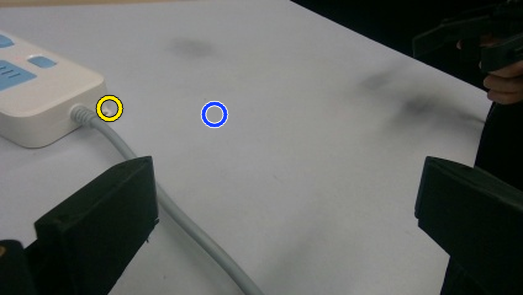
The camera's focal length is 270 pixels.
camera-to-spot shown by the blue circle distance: 25.7 centimeters
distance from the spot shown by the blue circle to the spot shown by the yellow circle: 9.0 centimeters
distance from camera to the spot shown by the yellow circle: 22.8 centimeters
